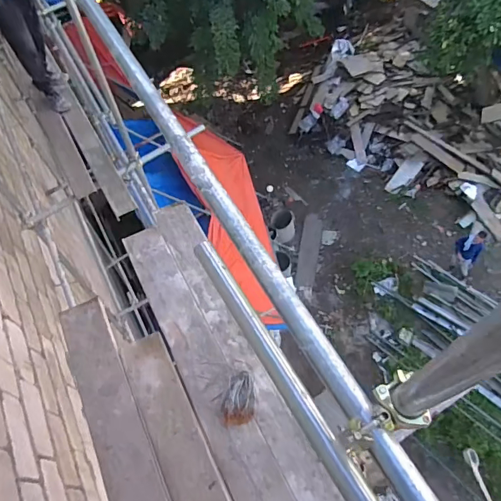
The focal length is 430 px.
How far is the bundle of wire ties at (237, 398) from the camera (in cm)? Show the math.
Edge pixels: (240, 371), (240, 425)
True size ≈ 16.9 cm
Size in pixels = 425 - 371 = 54 px
Depth = focal length · true size / size in pixels = 430 · 16.9 / 54 = 134.6 cm
